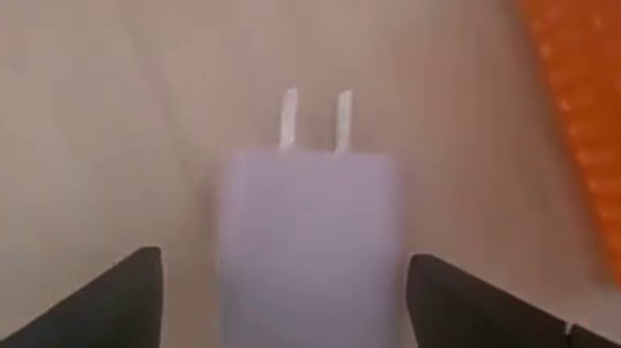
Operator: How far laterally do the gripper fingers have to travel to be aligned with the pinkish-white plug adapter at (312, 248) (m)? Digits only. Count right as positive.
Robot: 0.003
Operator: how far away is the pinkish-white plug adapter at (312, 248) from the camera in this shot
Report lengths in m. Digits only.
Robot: 0.109
